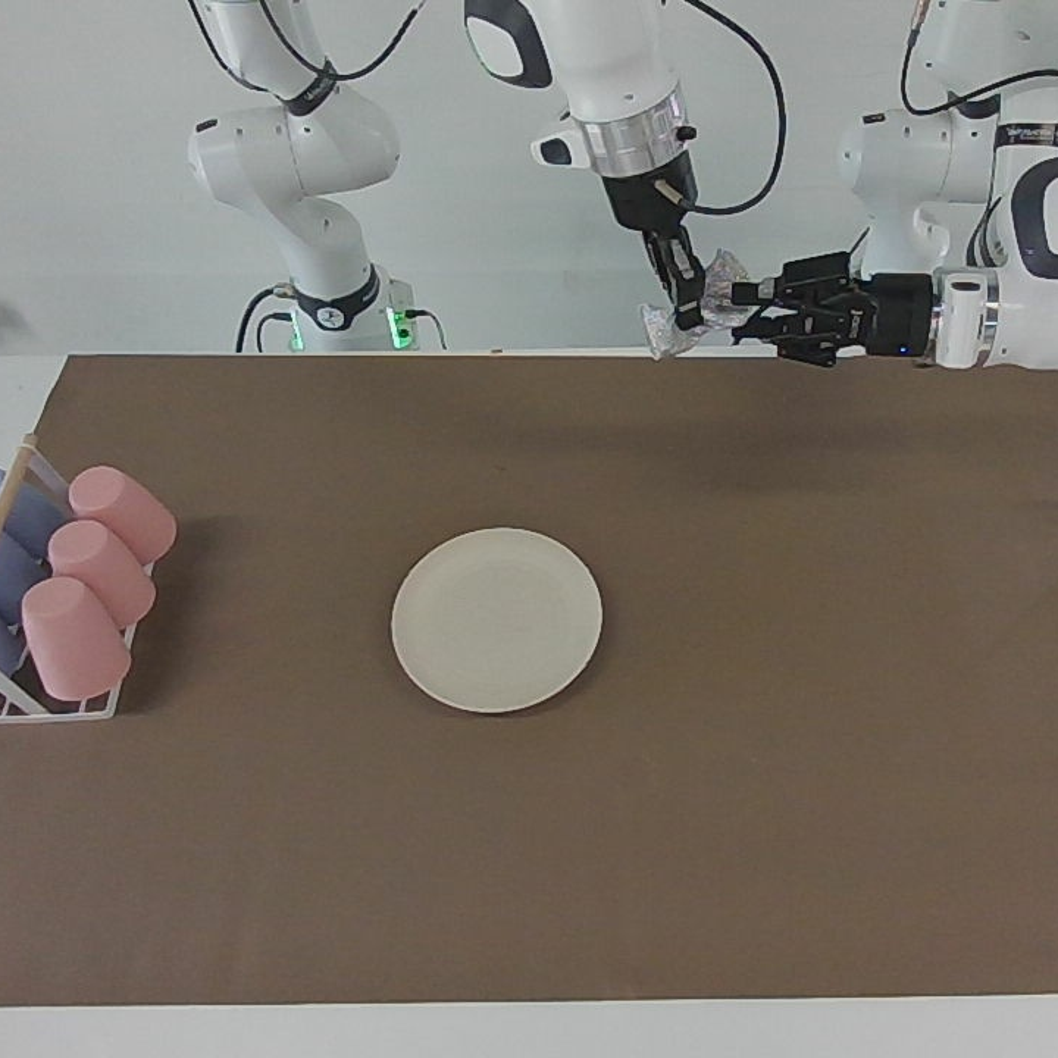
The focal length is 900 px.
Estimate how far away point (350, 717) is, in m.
0.931
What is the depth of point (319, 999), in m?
0.778
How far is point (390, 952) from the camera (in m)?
0.805
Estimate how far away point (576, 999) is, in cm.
78.2
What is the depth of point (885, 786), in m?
0.902
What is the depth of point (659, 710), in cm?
94.4
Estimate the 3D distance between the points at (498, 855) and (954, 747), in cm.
47.1
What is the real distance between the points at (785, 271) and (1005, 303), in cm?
18.6
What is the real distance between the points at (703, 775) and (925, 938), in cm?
24.6
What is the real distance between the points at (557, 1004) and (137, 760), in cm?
48.1
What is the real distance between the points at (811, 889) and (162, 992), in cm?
58.2
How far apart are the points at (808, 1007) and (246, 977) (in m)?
0.491
